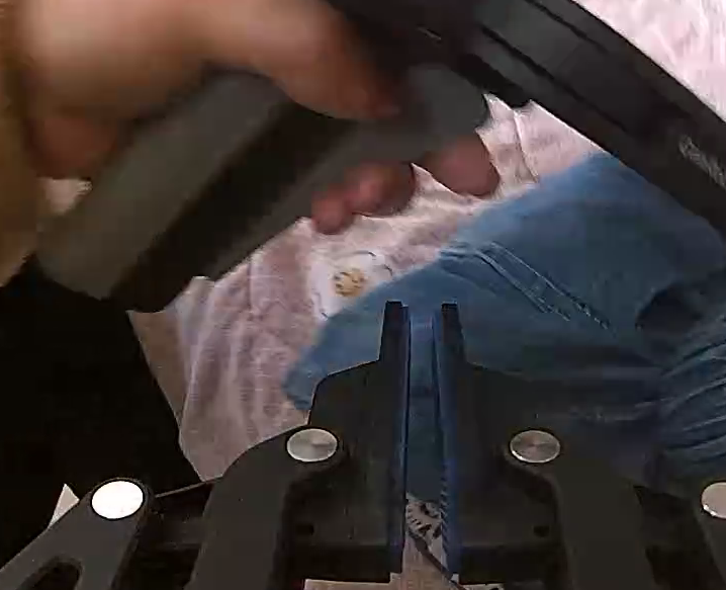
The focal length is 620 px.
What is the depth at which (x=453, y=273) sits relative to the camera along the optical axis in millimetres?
202

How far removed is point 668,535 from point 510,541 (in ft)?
0.067

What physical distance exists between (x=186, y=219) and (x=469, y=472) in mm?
109

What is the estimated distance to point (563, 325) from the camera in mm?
177

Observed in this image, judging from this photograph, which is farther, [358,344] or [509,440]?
[358,344]

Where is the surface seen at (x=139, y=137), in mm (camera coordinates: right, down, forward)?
(-57, -38, 147)

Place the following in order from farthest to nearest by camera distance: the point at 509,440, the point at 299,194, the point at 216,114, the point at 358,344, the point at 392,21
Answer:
the point at 358,344 → the point at 299,194 → the point at 216,114 → the point at 392,21 → the point at 509,440

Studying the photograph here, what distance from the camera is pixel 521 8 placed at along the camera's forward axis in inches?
4.31

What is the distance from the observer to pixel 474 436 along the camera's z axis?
8.4 cm

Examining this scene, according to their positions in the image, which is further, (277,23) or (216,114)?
(216,114)

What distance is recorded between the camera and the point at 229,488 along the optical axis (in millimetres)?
74

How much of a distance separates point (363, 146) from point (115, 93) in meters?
0.063

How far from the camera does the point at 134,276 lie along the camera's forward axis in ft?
0.558

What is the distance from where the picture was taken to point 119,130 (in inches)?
5.82

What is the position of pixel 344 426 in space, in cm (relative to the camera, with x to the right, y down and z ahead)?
(-0.3, 2.0, 9.1)

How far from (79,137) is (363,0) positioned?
0.083 metres

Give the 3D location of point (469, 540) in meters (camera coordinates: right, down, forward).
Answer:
(0.012, 0.029, 0.068)

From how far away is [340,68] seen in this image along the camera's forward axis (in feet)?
0.395

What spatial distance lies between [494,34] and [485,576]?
0.315ft

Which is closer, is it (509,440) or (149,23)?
(509,440)

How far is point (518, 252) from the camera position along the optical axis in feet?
0.644

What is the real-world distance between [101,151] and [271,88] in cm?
5.2

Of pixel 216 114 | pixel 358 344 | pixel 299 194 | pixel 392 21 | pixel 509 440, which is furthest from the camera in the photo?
pixel 358 344
